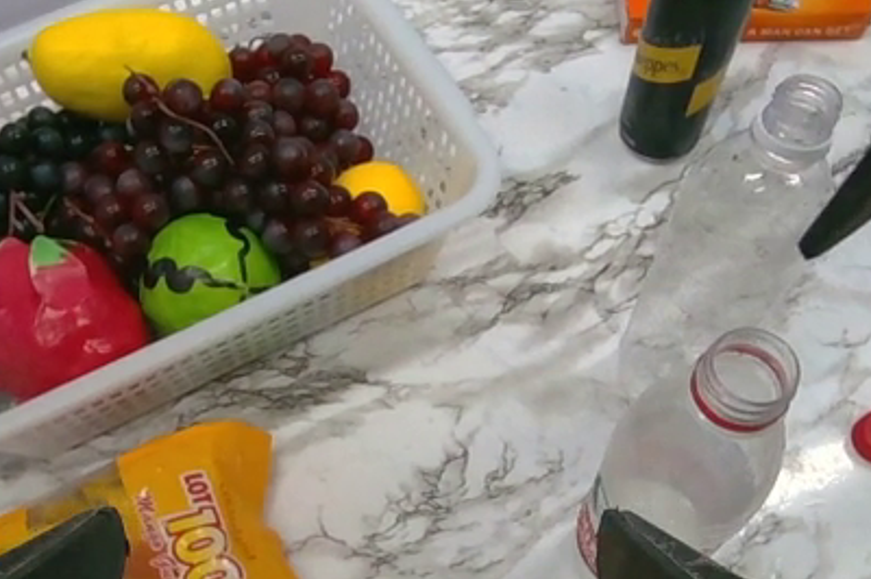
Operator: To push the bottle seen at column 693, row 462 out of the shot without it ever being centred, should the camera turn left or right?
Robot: Left.
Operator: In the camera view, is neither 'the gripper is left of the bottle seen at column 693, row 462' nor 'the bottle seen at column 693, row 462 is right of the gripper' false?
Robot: Yes.
